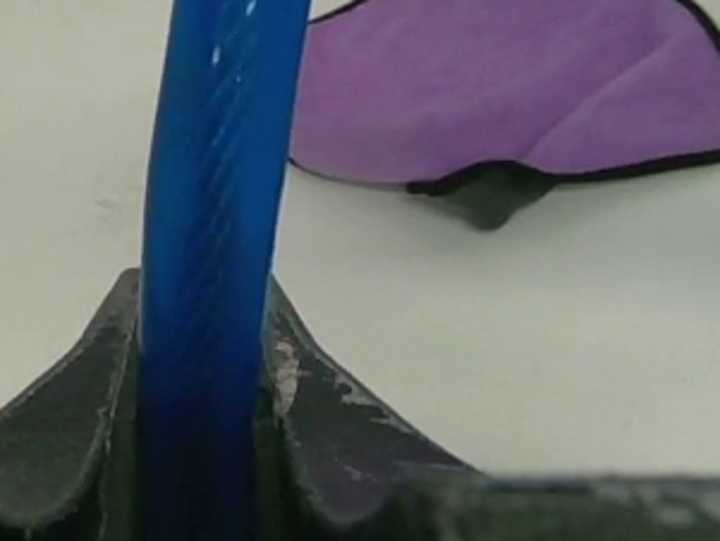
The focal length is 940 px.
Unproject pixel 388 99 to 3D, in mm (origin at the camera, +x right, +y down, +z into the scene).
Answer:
(18, -113, 620)

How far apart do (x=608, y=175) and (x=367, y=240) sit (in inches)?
5.64

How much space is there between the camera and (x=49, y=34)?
2.439 ft

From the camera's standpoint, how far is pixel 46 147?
67.1cm

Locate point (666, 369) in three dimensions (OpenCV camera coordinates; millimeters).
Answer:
(151, 48, 504)

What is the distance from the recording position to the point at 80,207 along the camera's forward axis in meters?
0.633

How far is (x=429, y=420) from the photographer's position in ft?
1.671

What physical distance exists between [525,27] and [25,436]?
60.2 cm

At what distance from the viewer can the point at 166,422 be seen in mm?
92

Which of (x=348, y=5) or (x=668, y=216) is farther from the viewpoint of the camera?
(x=348, y=5)

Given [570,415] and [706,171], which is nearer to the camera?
[570,415]

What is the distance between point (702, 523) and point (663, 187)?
552 millimetres

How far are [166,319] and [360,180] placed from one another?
0.513 meters

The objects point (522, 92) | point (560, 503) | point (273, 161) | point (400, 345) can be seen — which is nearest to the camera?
point (560, 503)

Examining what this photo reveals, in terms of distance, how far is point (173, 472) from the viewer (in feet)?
0.303

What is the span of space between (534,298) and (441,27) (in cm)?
22.2

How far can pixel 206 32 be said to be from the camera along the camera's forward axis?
0.080 meters

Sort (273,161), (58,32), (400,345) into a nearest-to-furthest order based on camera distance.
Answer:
(273,161)
(400,345)
(58,32)

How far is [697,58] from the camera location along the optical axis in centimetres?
58.2

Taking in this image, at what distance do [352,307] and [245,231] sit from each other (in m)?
0.468

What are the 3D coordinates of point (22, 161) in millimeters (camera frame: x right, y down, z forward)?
(-251, -80, 667)

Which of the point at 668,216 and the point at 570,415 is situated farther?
the point at 668,216

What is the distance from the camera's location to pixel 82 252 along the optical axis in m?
0.610
